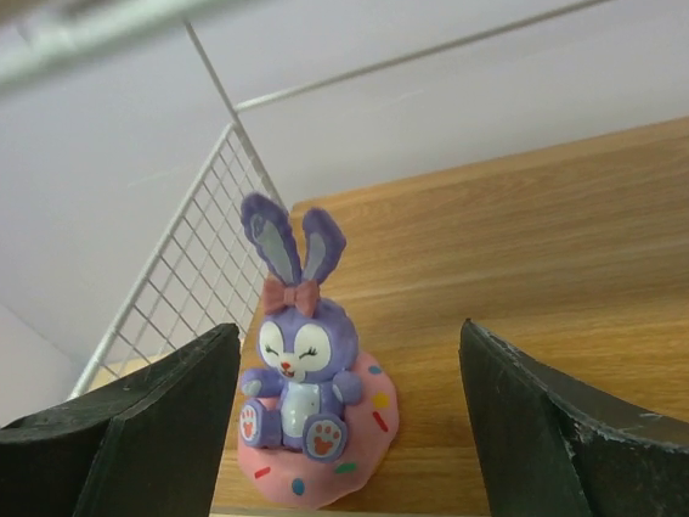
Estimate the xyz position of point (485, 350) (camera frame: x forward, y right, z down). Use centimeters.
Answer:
(11.8, 3.5, 2.3)

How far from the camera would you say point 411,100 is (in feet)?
1.292

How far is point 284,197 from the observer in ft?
1.507

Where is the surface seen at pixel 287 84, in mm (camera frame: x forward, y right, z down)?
(381, -45, -137)

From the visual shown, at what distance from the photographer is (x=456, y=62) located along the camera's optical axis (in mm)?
372

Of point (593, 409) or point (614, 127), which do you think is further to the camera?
point (614, 127)

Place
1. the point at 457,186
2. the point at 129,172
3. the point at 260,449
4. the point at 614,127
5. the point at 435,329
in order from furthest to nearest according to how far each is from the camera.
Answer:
the point at 129,172 > the point at 614,127 > the point at 457,186 > the point at 435,329 > the point at 260,449

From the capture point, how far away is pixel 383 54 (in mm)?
364

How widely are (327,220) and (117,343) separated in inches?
3.25

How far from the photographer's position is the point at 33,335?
620mm

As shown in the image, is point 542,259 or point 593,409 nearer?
point 593,409

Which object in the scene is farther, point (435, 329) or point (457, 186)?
point (457, 186)

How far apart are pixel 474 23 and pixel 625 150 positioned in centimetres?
16.3

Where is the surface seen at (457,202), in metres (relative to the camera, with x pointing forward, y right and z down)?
(0.255, 0.060, -0.030)

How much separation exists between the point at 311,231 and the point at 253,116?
0.928 ft

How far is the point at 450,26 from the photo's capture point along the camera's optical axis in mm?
346

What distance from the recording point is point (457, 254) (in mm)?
226

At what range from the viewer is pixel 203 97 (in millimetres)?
393

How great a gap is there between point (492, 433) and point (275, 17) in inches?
13.02

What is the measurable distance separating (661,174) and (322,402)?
18.4 centimetres

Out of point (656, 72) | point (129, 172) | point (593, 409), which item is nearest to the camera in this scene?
point (593, 409)

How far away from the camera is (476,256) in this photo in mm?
221

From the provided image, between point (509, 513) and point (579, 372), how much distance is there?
0.260ft
